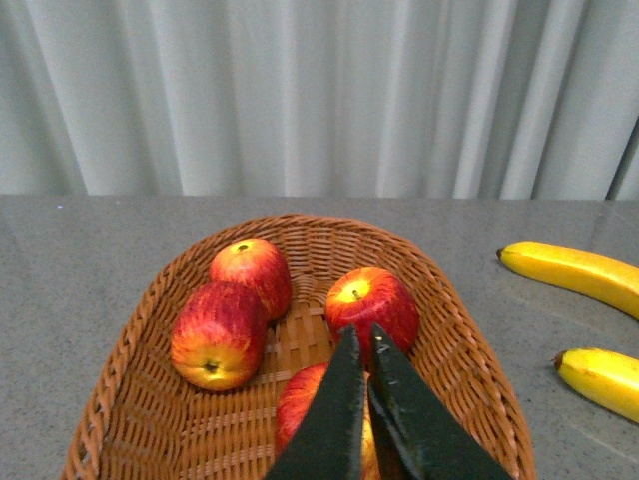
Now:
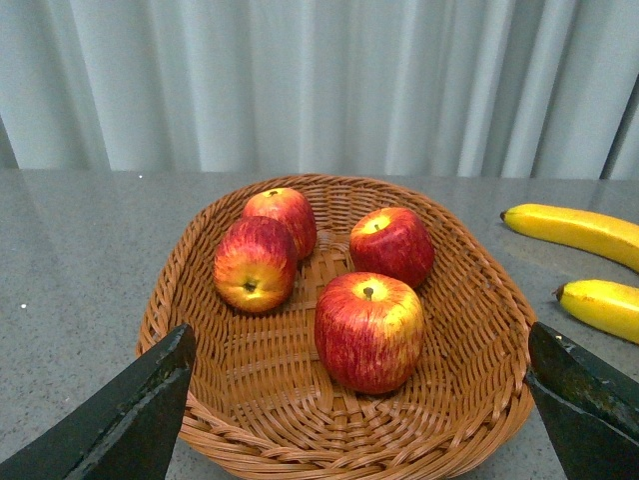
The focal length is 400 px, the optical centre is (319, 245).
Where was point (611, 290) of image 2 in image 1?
[615, 364]
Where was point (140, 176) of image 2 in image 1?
[117, 202]
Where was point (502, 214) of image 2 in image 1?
[499, 252]
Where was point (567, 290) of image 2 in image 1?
[566, 360]
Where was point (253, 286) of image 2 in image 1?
[214, 366]
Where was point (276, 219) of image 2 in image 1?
[242, 283]
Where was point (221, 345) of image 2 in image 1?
[176, 437]
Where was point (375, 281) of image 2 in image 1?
hidden
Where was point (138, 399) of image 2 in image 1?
on the gripper
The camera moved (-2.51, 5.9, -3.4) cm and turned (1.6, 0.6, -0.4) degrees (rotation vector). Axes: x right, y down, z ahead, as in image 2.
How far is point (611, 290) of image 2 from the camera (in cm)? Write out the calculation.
Match in image 1: (615, 364)
Lens distortion: small
Corrected for the turn = (615, 364) rotated by (-1.6, -0.6, 0.4) degrees = (610, 377)
Disparity in y = 377 − 290 = 87 px
Pixels from centre = 377 − 245 = 132 px
Depth = (focal length × move down − pixels from centre × move ahead) ÷ disparity = (400 × 5.9 − 132 × (-3.4)) ÷ 87 = (2360 − (-448.8)) ÷ 87 = 2808.8 ÷ 87 = 32.3 cm
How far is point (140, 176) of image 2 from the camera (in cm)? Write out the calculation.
Match in image 1: (117, 202)
Lens distortion: small
Corrected for the turn = (117, 202) rotated by (-1.6, -0.6, 0.4) degrees = (113, 212)
Disparity in y = 212 − 176 = 36 px
Pixels from centre = 212 − 245 = -33 px
Depth = (focal length × move down − pixels from centre × move ahead) ÷ disparity = (400 × 5.9 − (-33) × (-3.4)) ÷ 36 = (2360 − 112.2) ÷ 36 = 2247.8 ÷ 36 = 62.4 cm
